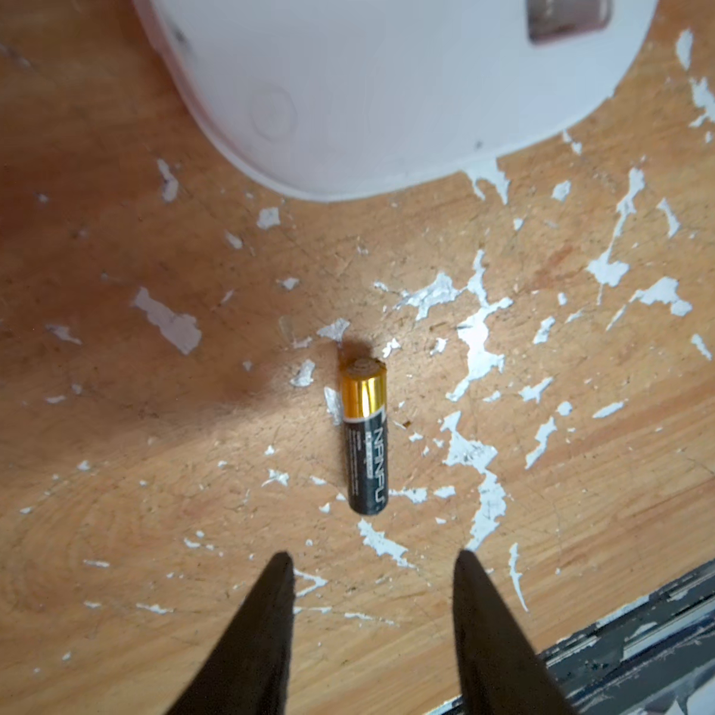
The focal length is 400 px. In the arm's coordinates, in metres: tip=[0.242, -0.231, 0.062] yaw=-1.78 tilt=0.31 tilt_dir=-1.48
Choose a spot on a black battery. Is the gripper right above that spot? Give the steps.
Black battery: at (366, 446)
Going straight down, the gripper lands at: (333, 456)
Gap right in the picture ~ 0.007 m
Gap up in the picture ~ 0.012 m
Picture right, in the arm's axes = (cos(yaw), sin(yaw)) = (cos(-1.78), sin(-1.78)) = (-0.208, -0.978)
Picture up, in the arm's axes = (-sin(yaw), cos(yaw)) = (0.978, -0.208)
Move = gap right * picture right + gap up * picture up = 0.007 * (-0.208, -0.978) + 0.012 * (0.978, -0.208) = (0.010, -0.009) m
Target = tip + move = (0.242, -0.231) + (0.010, -0.009) = (0.252, -0.240) m
Distance to move = sqrt(0.010**2 + (-0.009)**2) = 0.013 m
Lined up (within 0.02 m)? 0.013 < 0.02, so yes
